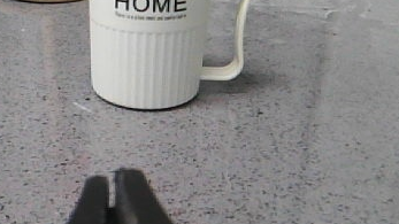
Input: Tell me the sideways distance I'd have to cover to line up with the HOME mug located at (150,24). I need it in inches.
Output: It's 0.9 in to the right.
Input: how far ahead of the gripper tips is the HOME mug located at (150,24) along its axis
I need it in inches.
Output: Still 8.7 in.
